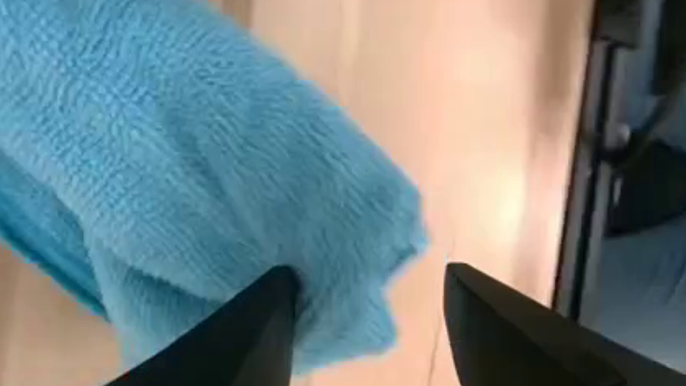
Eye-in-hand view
Query: Which of the spot at pixel (58, 380) and the spot at pixel (518, 381) is at the front, depth-wise?
(A) the spot at pixel (58, 380)
(B) the spot at pixel (518, 381)
Result: B
Query: How far away from the viewer does the spot at pixel (559, 175) sit?
(A) 1.000 m
(B) 2.150 m
(C) 0.216 m
(D) 0.465 m
Result: C
Query: Depth estimate for the spot at pixel (198, 94), please.
(A) 0.413 m
(B) 0.219 m
(C) 0.116 m
(D) 0.061 m
Result: C
